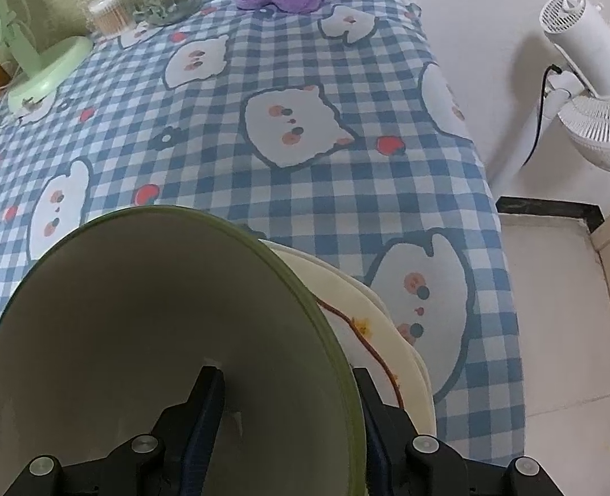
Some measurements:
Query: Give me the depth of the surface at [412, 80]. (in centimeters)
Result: 28.9cm
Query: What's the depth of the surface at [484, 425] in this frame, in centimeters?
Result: 16.5cm
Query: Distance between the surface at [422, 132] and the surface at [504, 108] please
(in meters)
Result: 0.560m
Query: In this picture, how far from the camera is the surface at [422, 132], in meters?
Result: 0.260m
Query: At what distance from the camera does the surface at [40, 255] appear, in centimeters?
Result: 24.6cm
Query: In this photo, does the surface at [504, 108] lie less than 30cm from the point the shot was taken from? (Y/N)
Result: N
